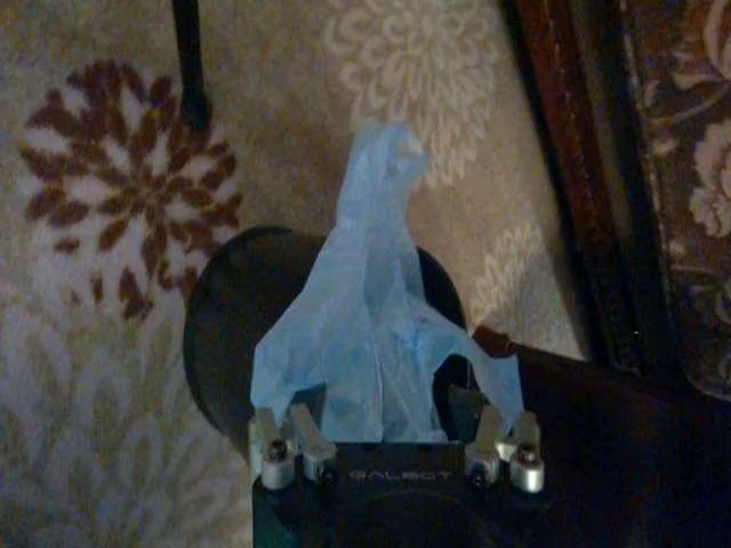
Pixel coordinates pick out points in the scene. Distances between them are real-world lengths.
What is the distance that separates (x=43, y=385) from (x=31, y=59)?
0.783ft

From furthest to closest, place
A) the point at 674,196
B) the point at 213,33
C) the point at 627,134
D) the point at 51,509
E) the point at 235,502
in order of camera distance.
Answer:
the point at 627,134 → the point at 674,196 → the point at 235,502 → the point at 213,33 → the point at 51,509

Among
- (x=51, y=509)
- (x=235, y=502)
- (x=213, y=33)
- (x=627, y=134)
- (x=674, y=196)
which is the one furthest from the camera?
(x=627, y=134)

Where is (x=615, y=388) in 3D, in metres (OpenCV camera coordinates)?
(0.420, 0.142, 0.635)

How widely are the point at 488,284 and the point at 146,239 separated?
68.8 centimetres

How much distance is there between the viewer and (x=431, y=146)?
71.4cm

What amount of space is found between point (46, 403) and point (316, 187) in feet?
1.212

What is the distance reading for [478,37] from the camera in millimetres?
772

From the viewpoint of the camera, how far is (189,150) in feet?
1.472

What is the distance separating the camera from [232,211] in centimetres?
48.5

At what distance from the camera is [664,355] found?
1027 mm

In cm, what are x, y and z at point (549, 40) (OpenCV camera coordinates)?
(35.0, -34.9, 72.3)

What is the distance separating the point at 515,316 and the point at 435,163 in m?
0.403

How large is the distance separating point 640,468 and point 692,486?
0.060 meters

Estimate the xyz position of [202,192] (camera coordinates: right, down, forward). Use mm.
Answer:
(-208, -81, 461)

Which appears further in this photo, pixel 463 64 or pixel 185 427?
pixel 463 64

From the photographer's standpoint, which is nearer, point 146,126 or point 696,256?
point 146,126

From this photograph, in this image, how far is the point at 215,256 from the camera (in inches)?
18.52

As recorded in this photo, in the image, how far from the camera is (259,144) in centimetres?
50.5

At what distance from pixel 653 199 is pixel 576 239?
0.422 m

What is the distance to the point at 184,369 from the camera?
0.456 m

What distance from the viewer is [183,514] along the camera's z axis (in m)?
0.463

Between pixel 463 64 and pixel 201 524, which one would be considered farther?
pixel 463 64
